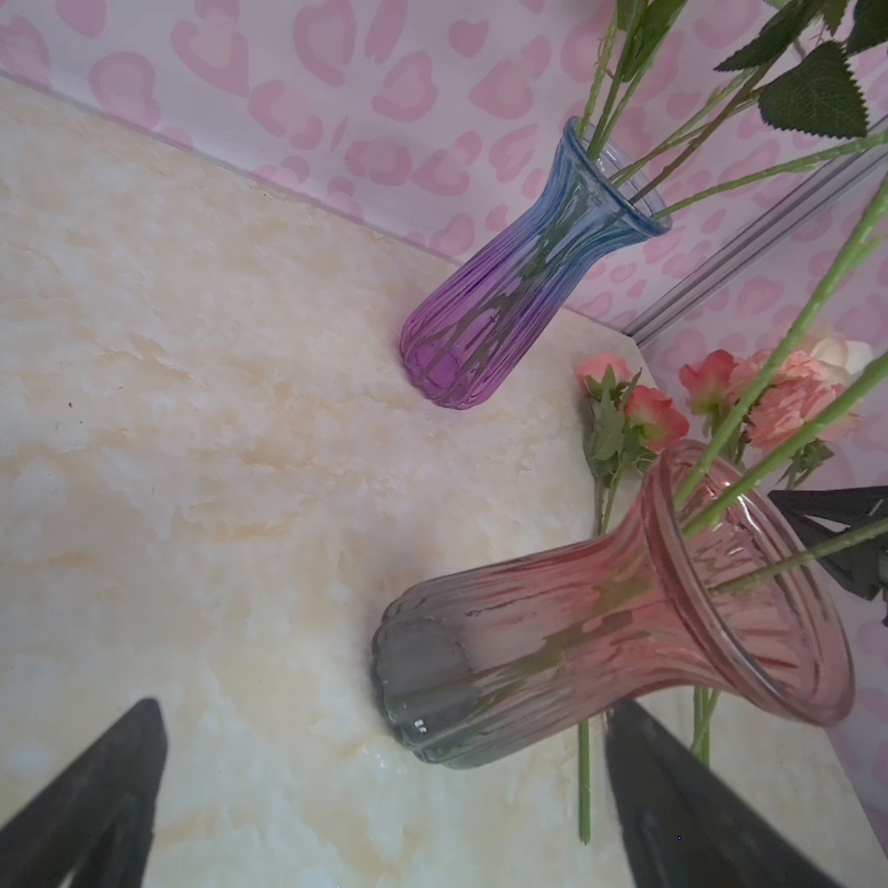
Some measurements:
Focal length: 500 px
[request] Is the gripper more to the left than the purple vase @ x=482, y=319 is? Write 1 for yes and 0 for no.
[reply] 1
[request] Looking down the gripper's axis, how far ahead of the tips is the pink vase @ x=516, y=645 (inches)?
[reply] Something like 4.3 in.
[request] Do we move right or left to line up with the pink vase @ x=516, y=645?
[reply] Looks like right.
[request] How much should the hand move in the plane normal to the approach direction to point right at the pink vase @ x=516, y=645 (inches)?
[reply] The gripper should go 2.6 in right and 3.9 in down.
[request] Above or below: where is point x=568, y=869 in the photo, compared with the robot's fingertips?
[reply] In the photo, point x=568, y=869 is below the robot's fingertips.
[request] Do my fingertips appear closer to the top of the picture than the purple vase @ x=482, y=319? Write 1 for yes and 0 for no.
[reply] 0.
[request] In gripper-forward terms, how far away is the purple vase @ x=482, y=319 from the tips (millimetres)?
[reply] 354 mm more.
